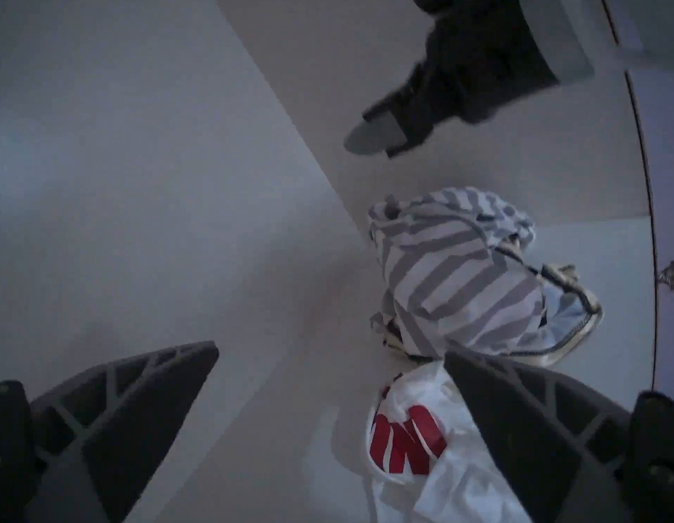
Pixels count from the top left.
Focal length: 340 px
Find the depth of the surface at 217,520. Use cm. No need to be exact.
40 cm
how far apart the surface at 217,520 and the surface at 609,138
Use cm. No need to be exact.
70 cm
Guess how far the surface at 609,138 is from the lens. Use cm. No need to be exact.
38 cm
